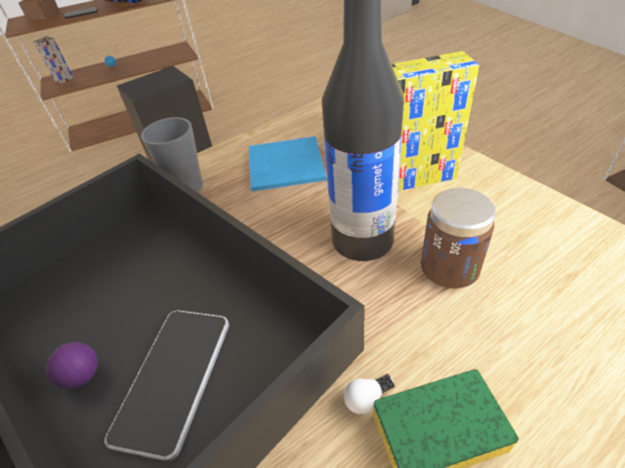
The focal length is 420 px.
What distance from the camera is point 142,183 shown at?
578mm

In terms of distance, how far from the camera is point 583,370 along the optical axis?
38.3cm

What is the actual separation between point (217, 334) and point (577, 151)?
2.024 m

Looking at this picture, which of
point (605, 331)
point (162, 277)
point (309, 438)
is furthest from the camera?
point (162, 277)

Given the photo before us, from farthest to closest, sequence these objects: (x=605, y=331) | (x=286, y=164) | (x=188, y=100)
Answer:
(x=188, y=100), (x=286, y=164), (x=605, y=331)

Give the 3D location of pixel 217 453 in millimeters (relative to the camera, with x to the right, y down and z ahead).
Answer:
(-65, 150, 288)

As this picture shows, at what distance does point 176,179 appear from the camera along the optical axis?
1.690ft

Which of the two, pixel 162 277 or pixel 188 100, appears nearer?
pixel 162 277

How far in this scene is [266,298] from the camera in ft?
1.531

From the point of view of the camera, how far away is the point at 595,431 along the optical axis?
34.7 cm

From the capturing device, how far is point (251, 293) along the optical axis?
0.473 m

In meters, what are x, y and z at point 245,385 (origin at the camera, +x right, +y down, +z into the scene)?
(-0.063, 0.142, 0.397)

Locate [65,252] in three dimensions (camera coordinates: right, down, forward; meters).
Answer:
(-0.315, 0.023, 0.542)

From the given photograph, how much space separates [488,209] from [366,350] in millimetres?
180

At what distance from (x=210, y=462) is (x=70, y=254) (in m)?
0.373

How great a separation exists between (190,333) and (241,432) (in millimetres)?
156

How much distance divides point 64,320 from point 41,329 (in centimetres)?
2.4

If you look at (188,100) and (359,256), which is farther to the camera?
(188,100)

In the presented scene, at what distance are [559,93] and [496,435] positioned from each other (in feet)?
8.090

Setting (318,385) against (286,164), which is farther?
(286,164)

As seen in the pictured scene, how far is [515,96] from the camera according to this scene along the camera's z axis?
2.301 meters

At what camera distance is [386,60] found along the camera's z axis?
0.356m

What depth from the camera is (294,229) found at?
1.784 ft
